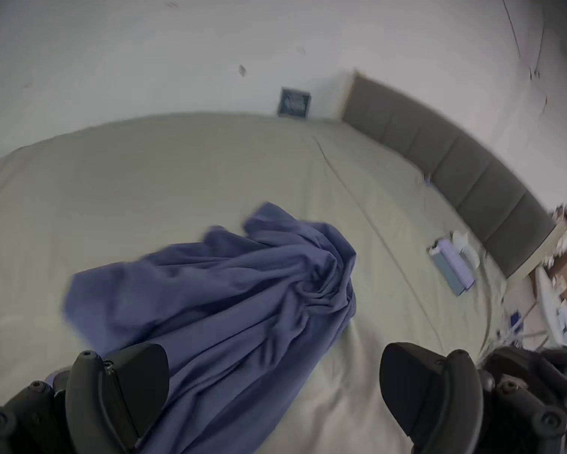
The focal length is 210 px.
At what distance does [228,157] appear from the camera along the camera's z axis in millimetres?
595

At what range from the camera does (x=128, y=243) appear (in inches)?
10.89

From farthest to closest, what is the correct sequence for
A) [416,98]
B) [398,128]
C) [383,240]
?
[416,98] > [398,128] > [383,240]

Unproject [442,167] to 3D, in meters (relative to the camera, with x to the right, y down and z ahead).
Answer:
(0.657, -0.258, 0.712)

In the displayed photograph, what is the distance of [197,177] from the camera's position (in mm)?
468

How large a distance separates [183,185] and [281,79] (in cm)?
80.7

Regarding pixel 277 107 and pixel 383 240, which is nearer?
pixel 383 240

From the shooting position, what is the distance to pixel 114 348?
165 millimetres

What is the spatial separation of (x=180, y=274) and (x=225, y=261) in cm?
7.2

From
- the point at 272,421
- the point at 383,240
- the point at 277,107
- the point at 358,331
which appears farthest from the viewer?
the point at 277,107

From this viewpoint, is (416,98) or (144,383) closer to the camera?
(144,383)

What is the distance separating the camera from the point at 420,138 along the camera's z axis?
77.6 cm

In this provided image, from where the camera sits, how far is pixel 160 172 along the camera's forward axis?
444 millimetres

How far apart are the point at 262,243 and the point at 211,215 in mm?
114

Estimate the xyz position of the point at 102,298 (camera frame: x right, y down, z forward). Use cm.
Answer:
(-22.9, 8.6, 19.5)

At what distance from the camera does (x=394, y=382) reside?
2.81 inches

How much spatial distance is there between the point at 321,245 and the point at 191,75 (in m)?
0.876

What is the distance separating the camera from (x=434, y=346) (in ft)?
1.039

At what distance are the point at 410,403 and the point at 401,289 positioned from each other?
414 mm

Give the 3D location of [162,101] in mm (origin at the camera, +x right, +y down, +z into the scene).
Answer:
(-505, -550, 719)

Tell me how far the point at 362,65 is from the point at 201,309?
1.395 m

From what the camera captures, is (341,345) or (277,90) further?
(277,90)

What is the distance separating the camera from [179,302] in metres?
0.236
